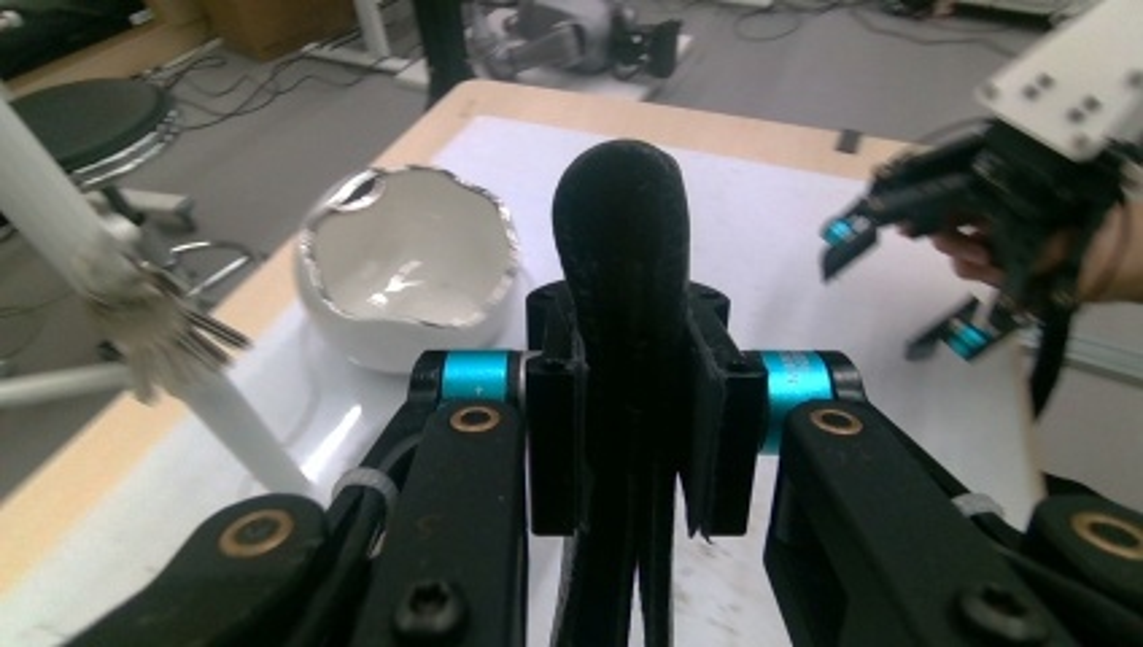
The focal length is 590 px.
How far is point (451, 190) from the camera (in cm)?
38.6
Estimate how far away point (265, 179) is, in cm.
171.9
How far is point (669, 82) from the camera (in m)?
2.011
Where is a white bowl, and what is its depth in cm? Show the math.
Pixel: (405, 260)
Edge pixels: (405, 168), (405, 370)
Apparent span = 370 - 168 = 202 px
True span ~ 12.9 cm
Depth = focal length * true span / apparent span = 590 * 12.9 / 202 = 37.7 cm
